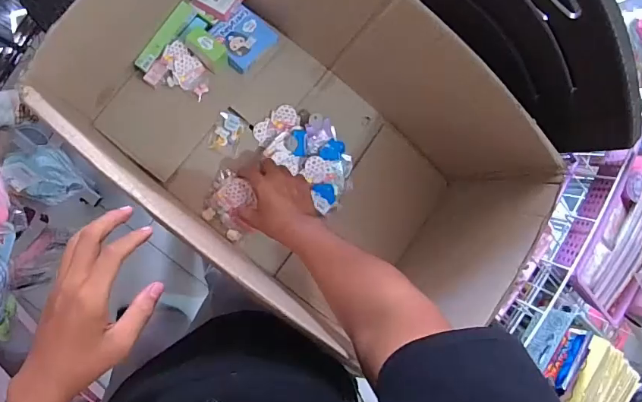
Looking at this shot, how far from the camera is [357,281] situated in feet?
1.543

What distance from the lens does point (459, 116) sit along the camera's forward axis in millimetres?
617

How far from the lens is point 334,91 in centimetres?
77.6

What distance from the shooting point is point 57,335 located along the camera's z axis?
0.314 meters

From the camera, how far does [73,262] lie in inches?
13.65

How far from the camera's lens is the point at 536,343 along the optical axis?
48.8 cm

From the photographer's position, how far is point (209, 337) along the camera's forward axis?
2.241ft
